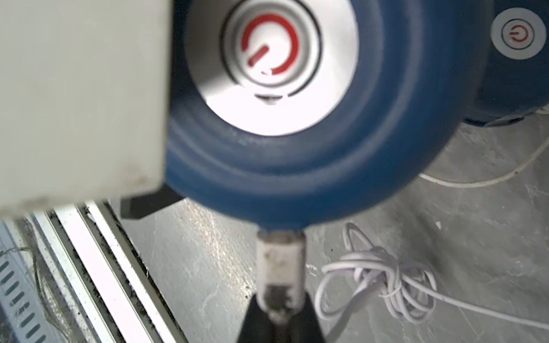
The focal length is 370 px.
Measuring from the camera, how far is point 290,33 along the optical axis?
0.219 feet

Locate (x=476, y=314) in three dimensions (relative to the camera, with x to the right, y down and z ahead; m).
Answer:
(0.160, 0.102, 0.323)

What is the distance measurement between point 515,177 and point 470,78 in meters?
0.296

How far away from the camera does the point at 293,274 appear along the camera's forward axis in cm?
8.7

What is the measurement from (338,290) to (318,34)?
0.986 feet

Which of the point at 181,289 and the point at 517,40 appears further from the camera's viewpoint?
the point at 181,289

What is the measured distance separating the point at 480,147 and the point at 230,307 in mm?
252

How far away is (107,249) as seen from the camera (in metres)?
0.380

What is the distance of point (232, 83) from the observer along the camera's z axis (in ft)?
0.235

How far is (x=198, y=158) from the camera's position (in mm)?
77

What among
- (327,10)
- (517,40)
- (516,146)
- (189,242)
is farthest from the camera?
(189,242)

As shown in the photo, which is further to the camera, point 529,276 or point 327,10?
point 529,276

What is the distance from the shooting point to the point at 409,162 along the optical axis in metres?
0.074

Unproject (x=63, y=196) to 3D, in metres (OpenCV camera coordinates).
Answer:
(-0.025, 0.002, 0.045)

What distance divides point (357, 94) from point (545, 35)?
0.674 feet

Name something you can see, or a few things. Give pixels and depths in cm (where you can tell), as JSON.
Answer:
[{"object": "white plug", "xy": [280, 260], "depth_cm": 8.6}, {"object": "bunched cable", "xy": [377, 284]}]

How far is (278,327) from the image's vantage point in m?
0.088

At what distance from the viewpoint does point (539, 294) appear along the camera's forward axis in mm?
315
